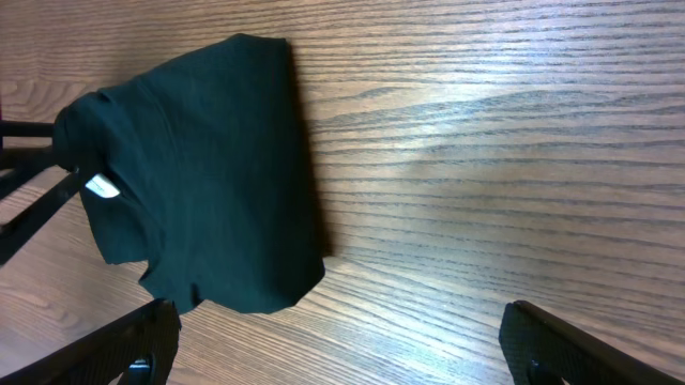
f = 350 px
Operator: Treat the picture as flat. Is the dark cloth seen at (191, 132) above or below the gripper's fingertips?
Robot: Above.
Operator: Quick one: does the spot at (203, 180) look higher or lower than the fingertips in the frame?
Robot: Higher.
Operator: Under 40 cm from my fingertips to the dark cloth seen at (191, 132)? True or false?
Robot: True.
